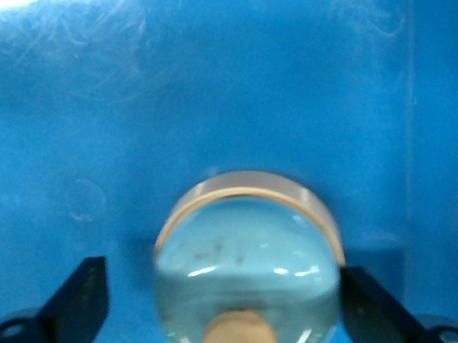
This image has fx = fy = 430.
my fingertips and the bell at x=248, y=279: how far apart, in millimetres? Looks like 51mm.
